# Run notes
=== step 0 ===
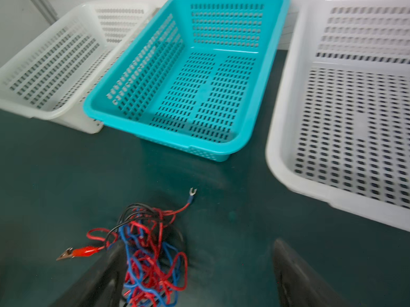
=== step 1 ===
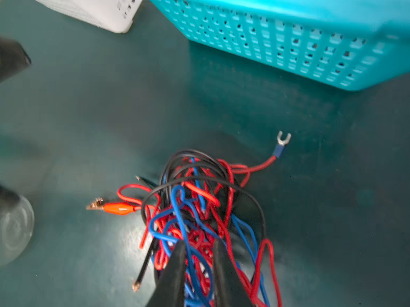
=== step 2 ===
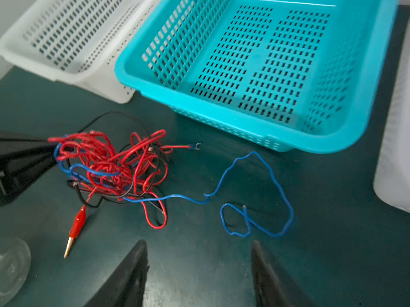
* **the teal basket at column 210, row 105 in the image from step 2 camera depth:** 16.6 cm
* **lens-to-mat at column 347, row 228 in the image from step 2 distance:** 20.1 cm
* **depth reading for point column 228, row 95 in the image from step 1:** 18.9 cm
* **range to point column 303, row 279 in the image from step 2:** 19.3 cm
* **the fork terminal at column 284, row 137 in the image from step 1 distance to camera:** 16.7 cm
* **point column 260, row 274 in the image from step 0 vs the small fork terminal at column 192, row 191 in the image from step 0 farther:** the small fork terminal at column 192, row 191 in the image from step 0
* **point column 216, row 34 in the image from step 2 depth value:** 34.2 cm
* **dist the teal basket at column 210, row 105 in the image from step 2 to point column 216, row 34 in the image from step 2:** 24.9 cm
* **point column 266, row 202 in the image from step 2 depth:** 22.6 cm
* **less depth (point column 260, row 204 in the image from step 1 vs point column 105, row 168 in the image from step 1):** point column 260, row 204 in the image from step 1
